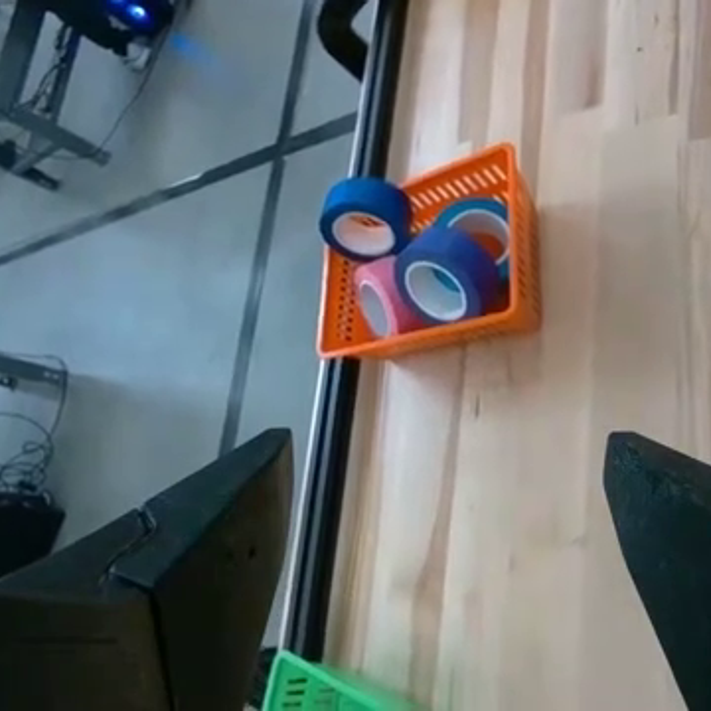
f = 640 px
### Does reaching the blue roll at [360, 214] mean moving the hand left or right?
left

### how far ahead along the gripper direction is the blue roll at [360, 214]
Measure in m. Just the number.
0.331

